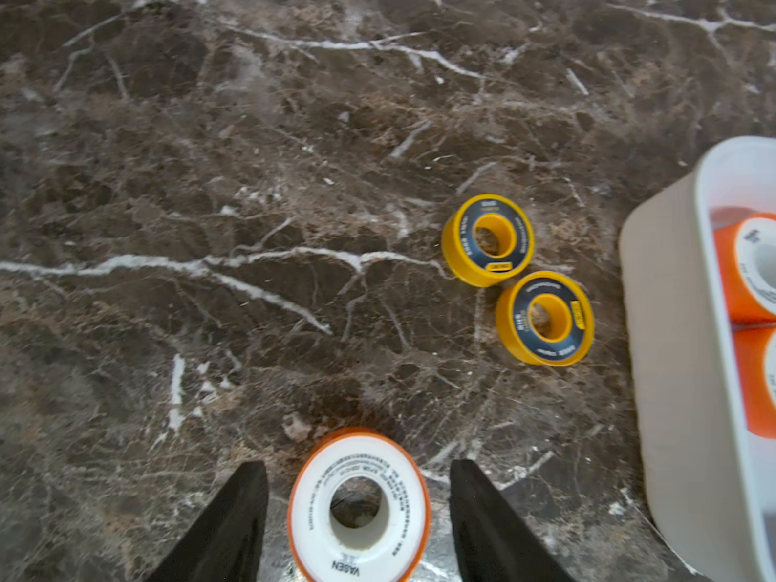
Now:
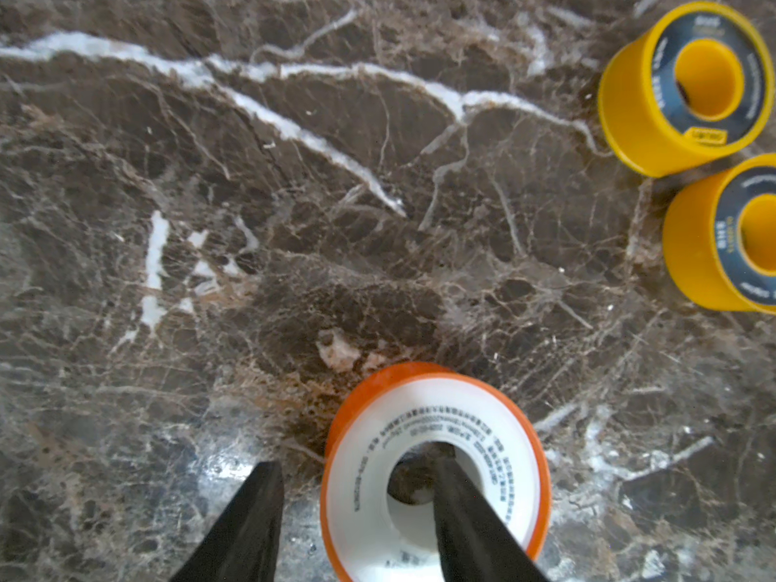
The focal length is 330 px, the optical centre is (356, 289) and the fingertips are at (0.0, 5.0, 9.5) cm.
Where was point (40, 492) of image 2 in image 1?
[104, 555]
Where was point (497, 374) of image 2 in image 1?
[402, 428]
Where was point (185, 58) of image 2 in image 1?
[191, 259]
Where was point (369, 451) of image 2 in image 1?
[315, 489]
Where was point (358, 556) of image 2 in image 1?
[314, 560]
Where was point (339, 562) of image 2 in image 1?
[302, 565]
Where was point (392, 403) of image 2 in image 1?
[327, 456]
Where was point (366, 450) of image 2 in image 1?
[313, 489]
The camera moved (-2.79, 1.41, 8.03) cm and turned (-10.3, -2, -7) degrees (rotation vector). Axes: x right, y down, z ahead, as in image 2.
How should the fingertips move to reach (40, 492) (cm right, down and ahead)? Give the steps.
Same point in image 1: (104, 555)
Lens distortion: small
Corrected for the turn = (104, 555) rotated by (10.3, 2, 7) degrees = (124, 437)
Parallax in x = 124 - 40 = 84 px
Pixels from centre = 124 - 356 = -232 px
Depth = (focal length * move right - pixels from centre * move ahead) / parallax = (330 * (-2.79) - (-232) * 8.03) / 84 = (-920.7 - (-1862.96)) / 84 = 942.26 / 84 = 11.2 cm
Right of the camera ~ -10.8 cm
Down from the camera ~ 6.5 cm
Offset = (right, down, depth) - fingertips = (-10.8, 6.5, 11.2) - (0.0, 5.0, 9.5) = (-10.8, 1.5, 1.7) cm
Would the fingertips close on that exact spot? no
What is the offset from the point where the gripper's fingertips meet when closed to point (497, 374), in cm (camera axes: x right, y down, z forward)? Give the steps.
Same point in image 1: (402, 428)
Lens distortion: small
Corrected for the turn = (402, 428) rotated by (10.3, 2, 7) degrees = (398, 368)
Parallax in x = 398 - 497 = -99 px
Pixels from centre = 398 - 356 = 42 px
Depth = (focal length * move right - pixels from centre * move ahead) / parallax = (330 * (-2.79) - 42 * 8.03) / (-99) = (-920.7 - 337.26) / (-99) = -1257.96 / (-99) = 12.7 cm
Right of the camera ~ 5.5 cm
Down from the camera ~ 3.1 cm
Offset = (right, down, depth) - fingertips = (5.5, 3.1, 12.7) - (0.0, 5.0, 9.5) = (5.5, -1.9, 3.2) cm
Would the fingertips close on that exact spot? no
